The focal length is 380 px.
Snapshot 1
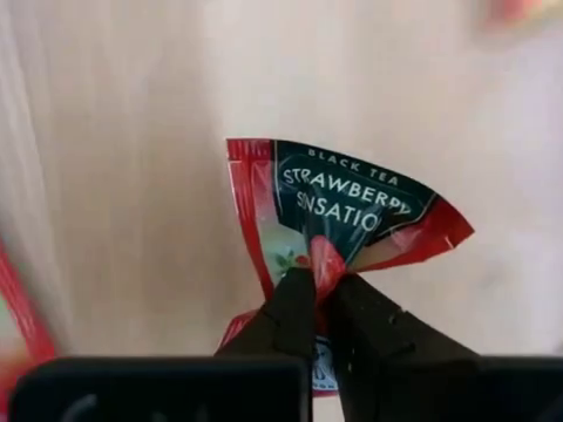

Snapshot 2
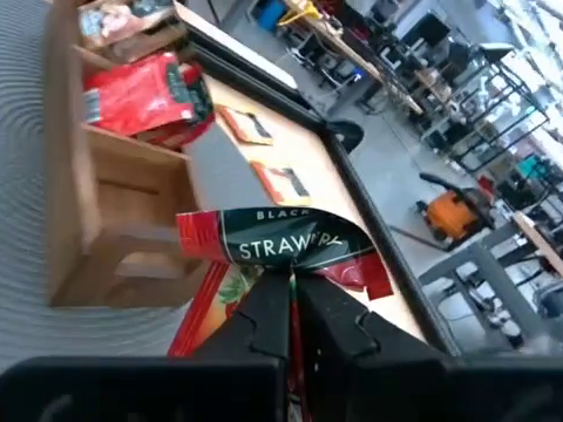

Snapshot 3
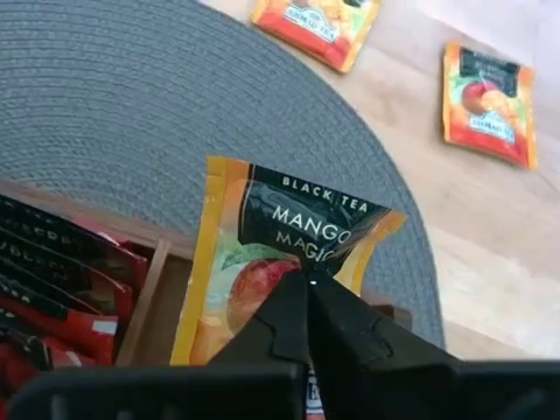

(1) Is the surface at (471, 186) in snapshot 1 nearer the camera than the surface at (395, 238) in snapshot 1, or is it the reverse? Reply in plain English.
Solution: That's the surface at (395, 238) in snapshot 1.
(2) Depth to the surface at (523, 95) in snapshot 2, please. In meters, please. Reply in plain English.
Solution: Around 4.04 m.
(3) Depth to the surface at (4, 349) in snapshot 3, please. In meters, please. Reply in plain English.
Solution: It's roughly 0.10 m from the lens.
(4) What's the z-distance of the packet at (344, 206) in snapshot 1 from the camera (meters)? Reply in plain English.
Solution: I'd say 0.09 m.
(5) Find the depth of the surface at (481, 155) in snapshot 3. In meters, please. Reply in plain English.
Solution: Close to 0.24 m.
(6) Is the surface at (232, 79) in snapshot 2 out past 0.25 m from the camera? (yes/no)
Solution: Yes.
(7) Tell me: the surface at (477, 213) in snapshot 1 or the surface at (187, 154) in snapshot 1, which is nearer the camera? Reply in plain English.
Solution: The surface at (187, 154) in snapshot 1, by the look of it.
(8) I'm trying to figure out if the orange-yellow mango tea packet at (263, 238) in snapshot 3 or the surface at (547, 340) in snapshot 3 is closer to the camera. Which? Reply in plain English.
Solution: The orange-yellow mango tea packet at (263, 238) in snapshot 3, I think.
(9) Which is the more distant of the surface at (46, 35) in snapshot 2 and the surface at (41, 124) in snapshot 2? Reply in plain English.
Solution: The farther one is the surface at (46, 35) in snapshot 2.
